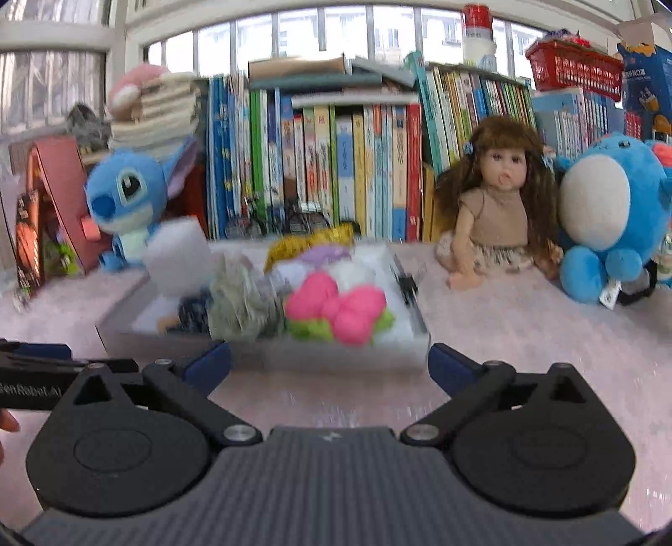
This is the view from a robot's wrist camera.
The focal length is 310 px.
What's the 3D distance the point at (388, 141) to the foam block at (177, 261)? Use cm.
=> 37.2
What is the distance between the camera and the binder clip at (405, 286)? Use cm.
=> 29.9
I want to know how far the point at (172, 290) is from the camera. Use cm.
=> 27.6
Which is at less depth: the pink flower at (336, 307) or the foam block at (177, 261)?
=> pink flower
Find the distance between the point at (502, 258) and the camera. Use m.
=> 0.393
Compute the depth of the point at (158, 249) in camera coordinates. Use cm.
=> 25.9
